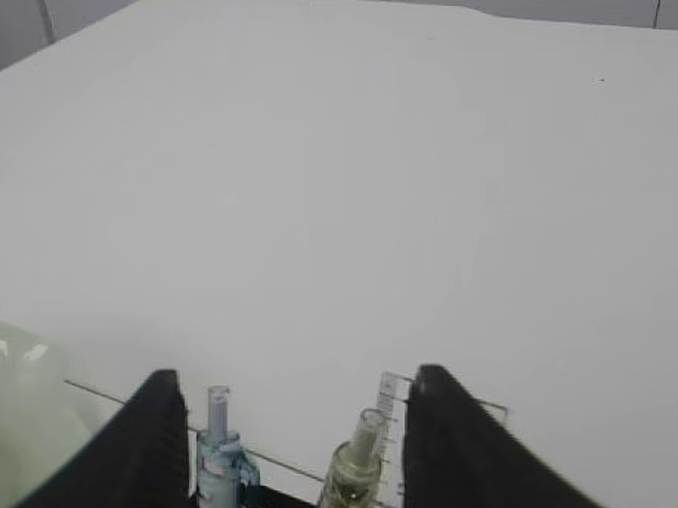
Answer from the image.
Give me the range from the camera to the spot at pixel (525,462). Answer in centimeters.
9 cm.
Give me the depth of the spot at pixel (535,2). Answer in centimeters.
It's roughly 85 cm from the lens.
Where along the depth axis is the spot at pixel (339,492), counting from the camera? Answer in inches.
Depth: 6 in.
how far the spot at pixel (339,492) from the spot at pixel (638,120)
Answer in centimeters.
approx 48 cm
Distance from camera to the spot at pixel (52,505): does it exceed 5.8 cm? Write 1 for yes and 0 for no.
1
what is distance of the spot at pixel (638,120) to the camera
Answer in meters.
0.56 m, roughly.
